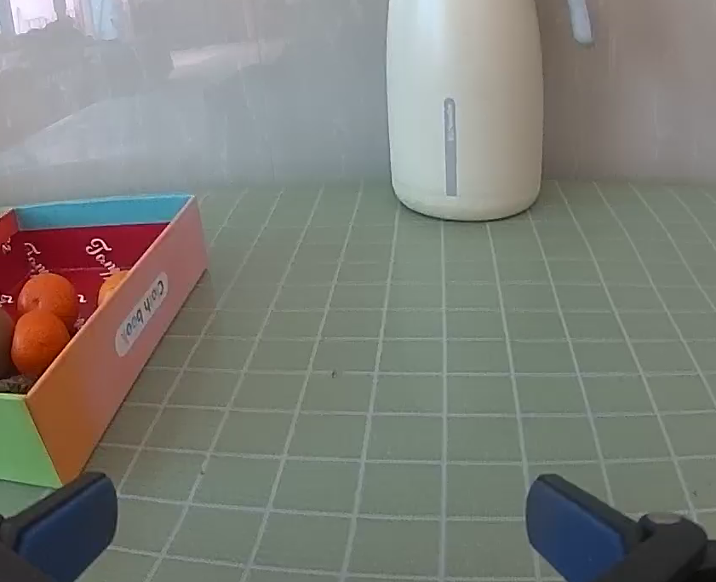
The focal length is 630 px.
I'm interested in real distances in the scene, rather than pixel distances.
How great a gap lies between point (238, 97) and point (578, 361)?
0.43 m

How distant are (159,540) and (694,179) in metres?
0.58

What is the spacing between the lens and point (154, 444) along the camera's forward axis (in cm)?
29.7

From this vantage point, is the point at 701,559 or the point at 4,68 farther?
the point at 4,68

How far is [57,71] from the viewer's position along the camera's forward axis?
2.004ft

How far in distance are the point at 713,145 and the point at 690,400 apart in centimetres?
37.7

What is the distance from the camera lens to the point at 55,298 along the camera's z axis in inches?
14.51

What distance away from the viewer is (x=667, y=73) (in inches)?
21.05

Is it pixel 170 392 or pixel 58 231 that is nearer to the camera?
pixel 170 392

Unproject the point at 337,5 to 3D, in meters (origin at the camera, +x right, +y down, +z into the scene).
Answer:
(-0.017, -0.269, 0.555)

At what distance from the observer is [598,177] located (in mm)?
588

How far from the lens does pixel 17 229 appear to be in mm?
461

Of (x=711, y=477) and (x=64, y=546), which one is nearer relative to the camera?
(x=64, y=546)

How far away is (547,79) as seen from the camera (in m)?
0.56

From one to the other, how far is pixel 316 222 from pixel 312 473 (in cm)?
28.7

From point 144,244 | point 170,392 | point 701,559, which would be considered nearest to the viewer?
point 701,559

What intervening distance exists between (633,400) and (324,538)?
0.17 m

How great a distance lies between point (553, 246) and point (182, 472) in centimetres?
31.3

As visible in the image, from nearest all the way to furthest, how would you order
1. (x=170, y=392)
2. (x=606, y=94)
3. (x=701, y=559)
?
(x=701, y=559), (x=170, y=392), (x=606, y=94)

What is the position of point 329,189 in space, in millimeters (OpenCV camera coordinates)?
(-27, -96, 595)

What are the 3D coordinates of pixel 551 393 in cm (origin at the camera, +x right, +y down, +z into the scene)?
(10.0, 5.2, 31.4)

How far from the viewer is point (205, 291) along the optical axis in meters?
0.43

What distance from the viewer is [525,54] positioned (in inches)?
17.83
